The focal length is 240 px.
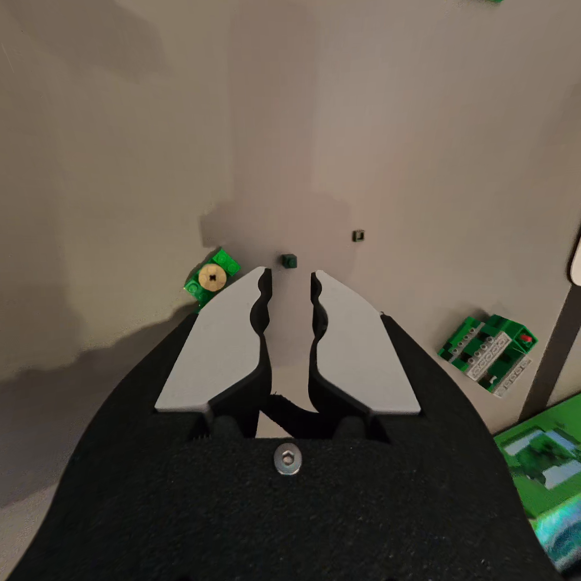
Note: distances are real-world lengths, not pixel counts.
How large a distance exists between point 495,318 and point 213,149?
0.924ft

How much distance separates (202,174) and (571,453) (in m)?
0.478

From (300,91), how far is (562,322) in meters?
0.374

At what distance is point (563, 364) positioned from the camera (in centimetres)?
31.3

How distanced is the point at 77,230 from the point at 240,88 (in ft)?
0.392

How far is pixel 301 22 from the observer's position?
13.2 centimetres

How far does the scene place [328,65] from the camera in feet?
0.466

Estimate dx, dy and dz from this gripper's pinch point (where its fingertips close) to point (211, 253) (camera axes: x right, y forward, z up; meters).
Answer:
(-0.052, 0.015, 0.014)

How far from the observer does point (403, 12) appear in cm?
14.3

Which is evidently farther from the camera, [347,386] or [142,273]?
[142,273]

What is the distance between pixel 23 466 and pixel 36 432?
0.099ft

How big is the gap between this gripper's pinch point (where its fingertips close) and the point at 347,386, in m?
0.085

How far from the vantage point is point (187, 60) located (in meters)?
0.125

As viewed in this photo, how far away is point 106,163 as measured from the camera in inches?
5.11

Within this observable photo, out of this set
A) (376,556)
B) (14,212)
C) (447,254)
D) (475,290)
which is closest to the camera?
(376,556)

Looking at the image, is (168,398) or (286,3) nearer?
(168,398)

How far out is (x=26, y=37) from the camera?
0.356ft

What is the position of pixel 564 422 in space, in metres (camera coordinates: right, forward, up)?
(0.351, 0.312, -0.170)

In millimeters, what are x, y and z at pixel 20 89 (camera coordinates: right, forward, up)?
(-125, 113, 93)

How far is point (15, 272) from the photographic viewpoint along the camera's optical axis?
5.28 inches

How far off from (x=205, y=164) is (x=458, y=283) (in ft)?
0.749

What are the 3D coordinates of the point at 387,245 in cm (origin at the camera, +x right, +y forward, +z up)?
(7.6, 19.1, 3.5)

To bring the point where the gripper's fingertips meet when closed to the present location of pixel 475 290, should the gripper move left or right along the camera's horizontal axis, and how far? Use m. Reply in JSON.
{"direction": "right", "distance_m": 0.175}

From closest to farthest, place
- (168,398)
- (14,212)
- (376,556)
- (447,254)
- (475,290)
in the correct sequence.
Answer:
(376,556) < (168,398) < (14,212) < (447,254) < (475,290)

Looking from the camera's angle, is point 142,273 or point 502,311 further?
point 502,311

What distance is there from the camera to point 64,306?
0.146m

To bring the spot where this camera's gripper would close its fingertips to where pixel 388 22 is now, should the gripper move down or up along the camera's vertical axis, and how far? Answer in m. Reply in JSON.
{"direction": "up", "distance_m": 0.147}
